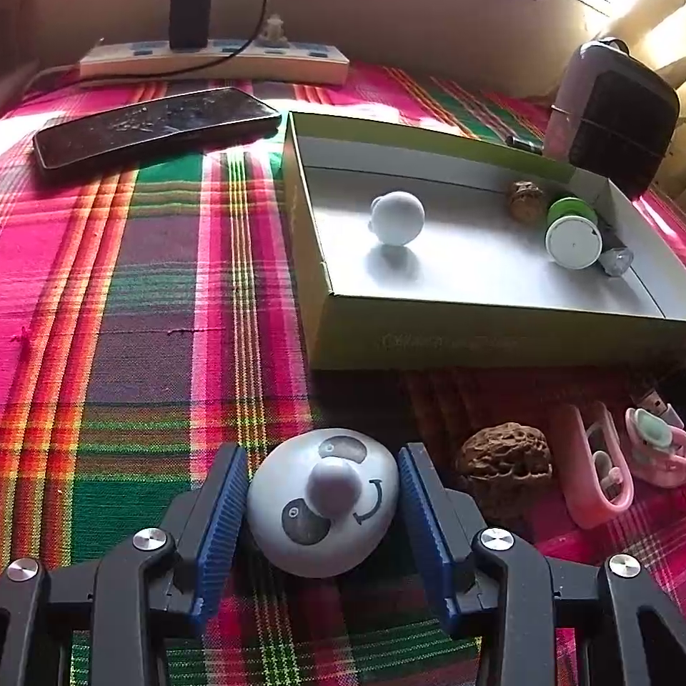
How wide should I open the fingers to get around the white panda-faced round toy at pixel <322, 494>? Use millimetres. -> approximately 39 mm
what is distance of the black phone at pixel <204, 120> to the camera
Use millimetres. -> approximately 250 mm
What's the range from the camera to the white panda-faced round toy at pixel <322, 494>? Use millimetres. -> approximately 100 mm
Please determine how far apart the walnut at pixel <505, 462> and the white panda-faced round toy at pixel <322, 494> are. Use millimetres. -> approximately 54 mm
